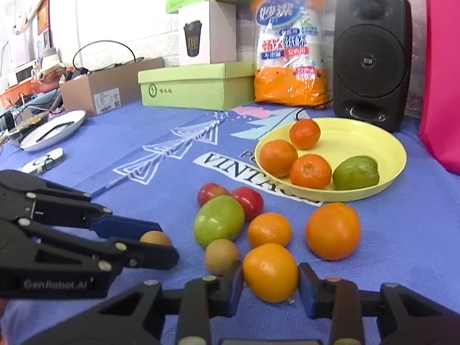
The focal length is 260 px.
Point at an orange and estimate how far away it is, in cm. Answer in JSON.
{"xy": [270, 271], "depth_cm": 12.2}
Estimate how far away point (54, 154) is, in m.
0.376
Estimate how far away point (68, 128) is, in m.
0.471
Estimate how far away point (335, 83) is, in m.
0.397
